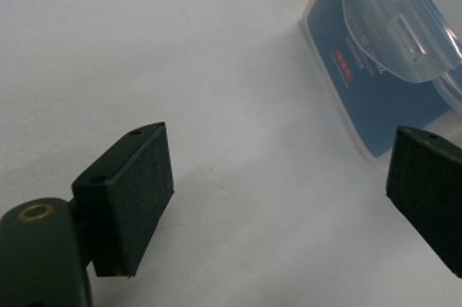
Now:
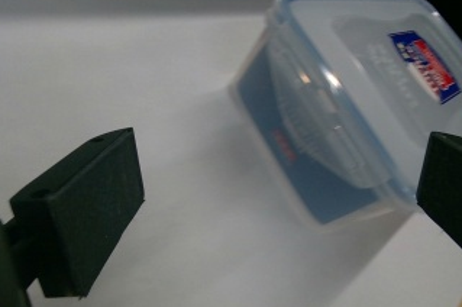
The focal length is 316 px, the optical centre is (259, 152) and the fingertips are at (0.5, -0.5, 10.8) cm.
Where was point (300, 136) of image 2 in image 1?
[361, 47]
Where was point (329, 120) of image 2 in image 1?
[391, 11]
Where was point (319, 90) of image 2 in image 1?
out of view
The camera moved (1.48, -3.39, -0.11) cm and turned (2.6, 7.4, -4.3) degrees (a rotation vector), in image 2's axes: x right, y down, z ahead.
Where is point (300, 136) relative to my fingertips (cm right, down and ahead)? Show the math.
In image 1: (361, 47)
Lens distortion: small
Corrected for the turn = (361, 47) rotated by (-2.6, -7.4, 4.3) degrees = (323, 72)
Shift in y = 72 − 136 = -64 px
Pixels from centre = 72 − 152 = -80 px
Depth = (focal length × move down − pixels from centre × move ahead) ÷ shift = (316 × (-3.39) − (-80) × (-0.11)) ÷ (-64) = (-1071.24 − 8.8) ÷ (-64) = -1080.04 ÷ (-64) = 16.9 cm
Right of the camera = (x − centre x) × depth ÷ focal length = (300 − 259) × 16.9 ÷ 316 = 2.2 cm
Down from the camera = (y − centre y) × depth ÷ focal length = (136 − 152) × 16.9 ÷ 316 = -0.9 cm
From the fingertips = (right, down, depth) − fingertips = (2.2, -0.9, 16.9) − (0.5, -0.5, 10.8) = (1.7, -0.4, 6.1) cm
Between the fingers? no
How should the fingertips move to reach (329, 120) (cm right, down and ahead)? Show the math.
In image 1: (391, 11)
Lens distortion: small
Corrected for the turn = (391, 11) rotated by (-2.6, -7.4, 4.3) degrees = (352, 42)
Shift in y = 42 − 120 = -78 px
Pixels from centre = 42 − 152 = -110 px
Depth = (focal length × move down − pixels from centre × move ahead) ÷ shift = (316 × (-3.39) − (-110) × (-0.11)) ÷ (-78) = (-1071.24 − 12.1) ÷ (-78) = -1083.34 ÷ (-78) = 13.9 cm
Right of the camera = (x − centre x) × depth ÷ focal length = (329 − 259) × 13.9 ÷ 316 = 3.1 cm
Down from the camera = (y − centre y) × depth ÷ focal length = (120 − 152) × 13.9 ÷ 316 = -1.4 cm
From the fingertips = (right, down, depth) − fingertips = (3.1, -1.4, 13.9) − (0.5, -0.5, 10.8) = (2.6, -0.9, 3.1) cm
Between the fingers? no
